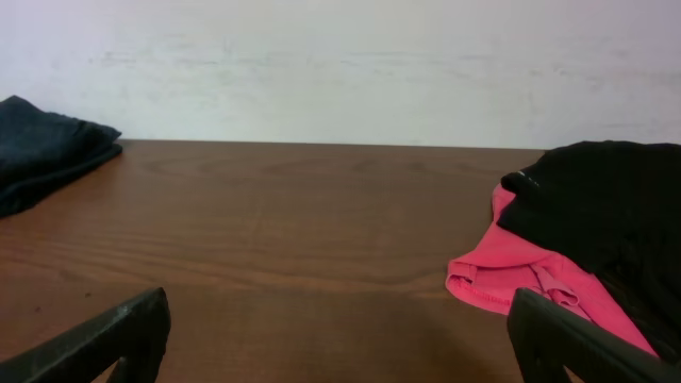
The depth of point (628, 170) is 44.7 centimetres.
Point (544, 56) lies at roughly 51.7 centimetres from the camera.
Going straight from point (544, 56) to point (552, 32) covers 3.4 centimetres.
